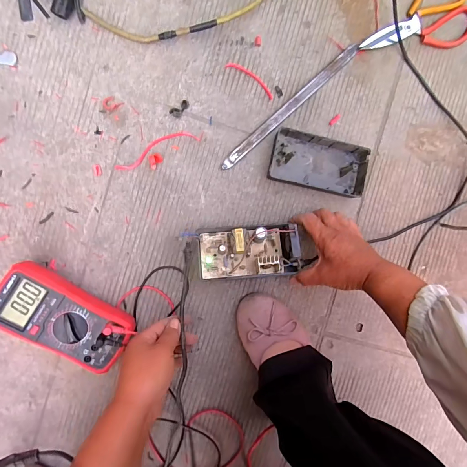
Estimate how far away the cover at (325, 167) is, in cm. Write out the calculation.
Opposite edges: (271, 152), (366, 175)
Real size ≈ 15.6 cm
Size in pixels = √((366 − 271)² + (175 − 152)²) = 98 px
Focal length ≈ 300 px
Distance from the camera = focal length × real size / size in pixels = 300 × 15.6 / 98 = 47.8 cm
